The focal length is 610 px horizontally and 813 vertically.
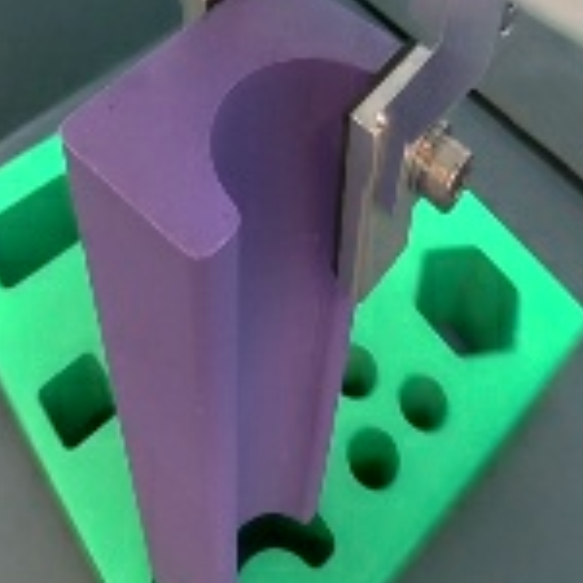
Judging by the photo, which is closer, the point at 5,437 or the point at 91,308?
the point at 91,308

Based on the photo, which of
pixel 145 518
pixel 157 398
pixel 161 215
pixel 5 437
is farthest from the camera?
pixel 5 437

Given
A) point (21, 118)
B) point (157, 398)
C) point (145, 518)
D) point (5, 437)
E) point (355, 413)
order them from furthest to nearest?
point (21, 118), point (5, 437), point (355, 413), point (145, 518), point (157, 398)

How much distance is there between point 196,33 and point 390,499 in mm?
165

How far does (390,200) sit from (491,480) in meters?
0.217

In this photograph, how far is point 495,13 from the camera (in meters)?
0.105

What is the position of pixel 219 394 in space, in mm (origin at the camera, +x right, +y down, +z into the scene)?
(-14, 15, 119)

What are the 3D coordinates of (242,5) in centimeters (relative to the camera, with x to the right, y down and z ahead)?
(-1.0, -4.5, 13.0)

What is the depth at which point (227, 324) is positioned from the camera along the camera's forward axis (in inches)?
4.31

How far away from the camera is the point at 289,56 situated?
0.399ft

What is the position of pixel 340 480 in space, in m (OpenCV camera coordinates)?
(0.019, 0.057, 0.242)

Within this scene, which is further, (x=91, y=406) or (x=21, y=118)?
(x=21, y=118)

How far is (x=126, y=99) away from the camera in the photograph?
115mm

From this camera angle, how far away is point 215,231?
9.9cm

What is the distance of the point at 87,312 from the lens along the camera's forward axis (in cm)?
26.4

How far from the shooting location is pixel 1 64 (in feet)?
1.183

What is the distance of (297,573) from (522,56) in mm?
320

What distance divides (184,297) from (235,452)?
0.042 metres

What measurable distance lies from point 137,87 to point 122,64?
0.325 meters

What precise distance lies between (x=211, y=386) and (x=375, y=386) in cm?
15.7

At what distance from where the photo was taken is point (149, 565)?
0.218 m

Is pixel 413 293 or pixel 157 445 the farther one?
pixel 413 293

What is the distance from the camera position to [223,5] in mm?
130
